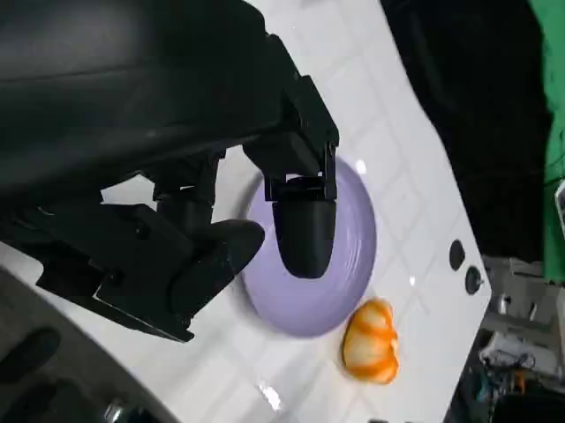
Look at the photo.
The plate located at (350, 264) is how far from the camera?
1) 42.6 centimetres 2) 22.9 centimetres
1)
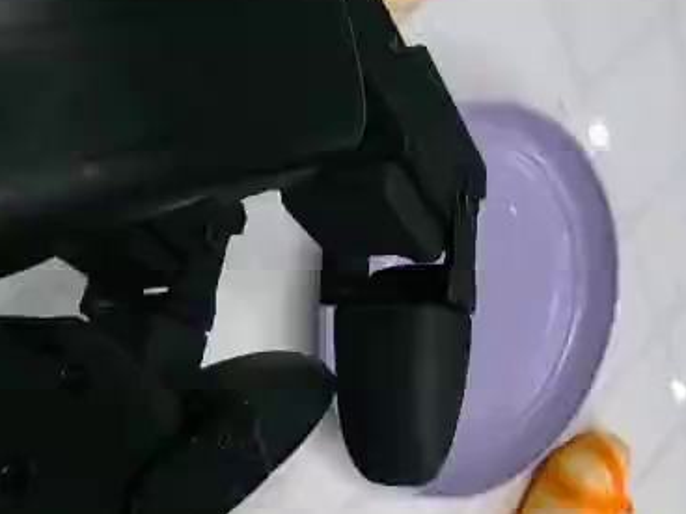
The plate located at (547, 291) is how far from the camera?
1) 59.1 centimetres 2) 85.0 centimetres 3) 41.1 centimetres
3)
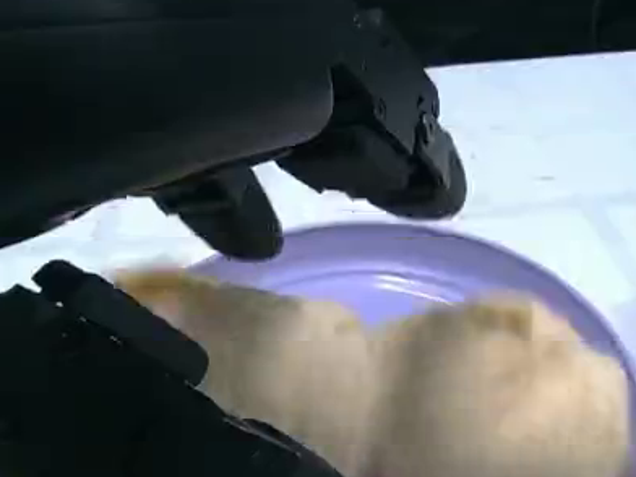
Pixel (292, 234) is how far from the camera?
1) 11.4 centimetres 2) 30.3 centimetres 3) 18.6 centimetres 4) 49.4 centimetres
2)
